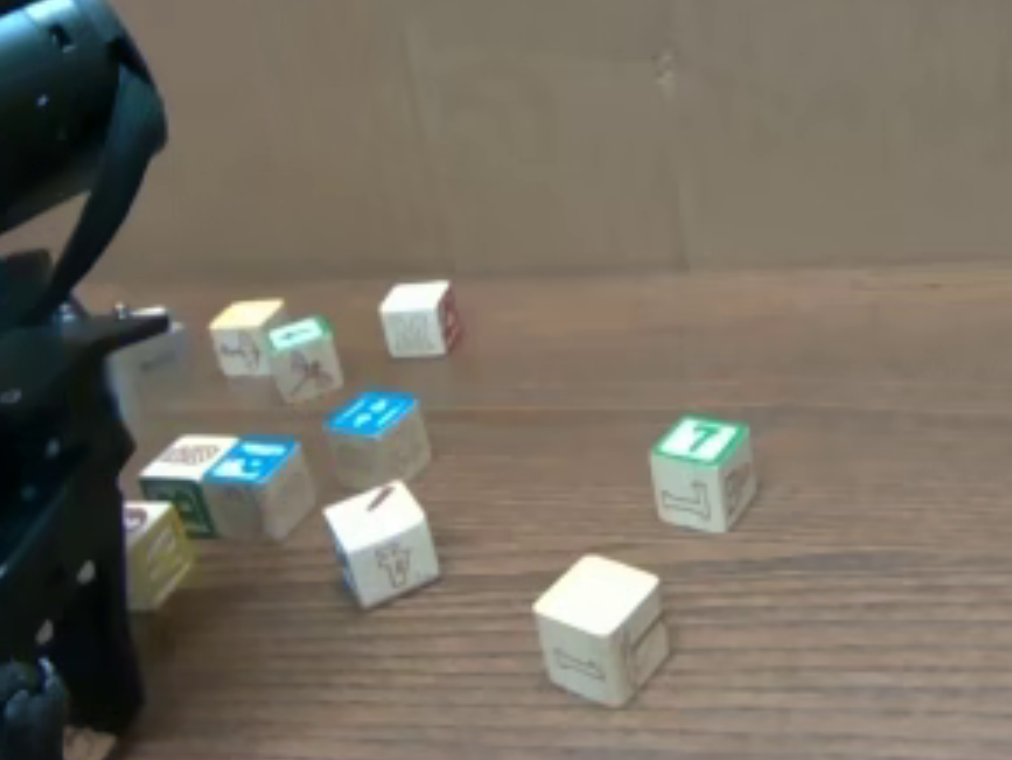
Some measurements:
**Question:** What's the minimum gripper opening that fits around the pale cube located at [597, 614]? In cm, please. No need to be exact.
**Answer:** The pale cube located at [597, 614]: about 5 centimetres.

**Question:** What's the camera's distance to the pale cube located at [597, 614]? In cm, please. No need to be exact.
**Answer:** Looks like 35 centimetres.

